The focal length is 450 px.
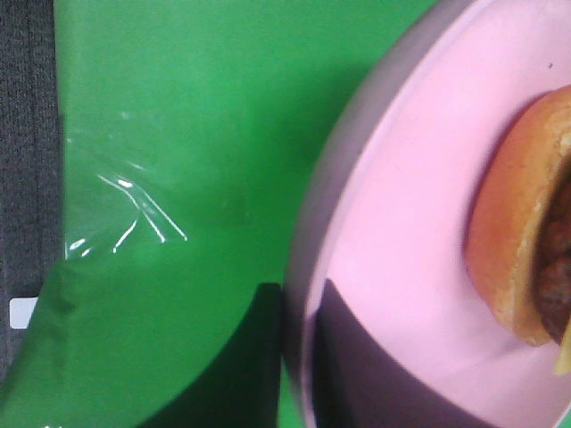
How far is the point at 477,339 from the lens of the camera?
167 millimetres

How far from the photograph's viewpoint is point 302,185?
240 mm

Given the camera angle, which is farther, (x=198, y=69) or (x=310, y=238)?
(x=198, y=69)

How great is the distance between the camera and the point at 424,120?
0.121m

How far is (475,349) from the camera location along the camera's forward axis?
167 millimetres

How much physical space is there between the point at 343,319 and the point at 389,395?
0.077 ft

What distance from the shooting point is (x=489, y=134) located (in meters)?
0.142

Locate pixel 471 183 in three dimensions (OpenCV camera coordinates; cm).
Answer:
(6.2, -0.5, 14.9)

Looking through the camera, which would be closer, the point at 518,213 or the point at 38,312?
the point at 518,213

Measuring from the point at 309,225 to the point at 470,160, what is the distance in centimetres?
7.2

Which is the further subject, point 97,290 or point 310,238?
point 97,290

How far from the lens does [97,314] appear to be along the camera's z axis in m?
0.198

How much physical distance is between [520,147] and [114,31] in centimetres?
15.6

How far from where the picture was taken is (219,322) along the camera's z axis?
23.1 centimetres

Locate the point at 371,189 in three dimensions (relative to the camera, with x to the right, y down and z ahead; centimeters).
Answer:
(2.3, -0.2, 11.9)

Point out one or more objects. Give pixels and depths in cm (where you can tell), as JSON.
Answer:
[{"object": "green cloth", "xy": [179, 108], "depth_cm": 19.7}, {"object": "plate", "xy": [401, 222], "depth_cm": 13.3}, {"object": "grey strip", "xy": [27, 179]}]

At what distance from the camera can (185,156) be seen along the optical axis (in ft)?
0.665

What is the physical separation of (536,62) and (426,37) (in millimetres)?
64
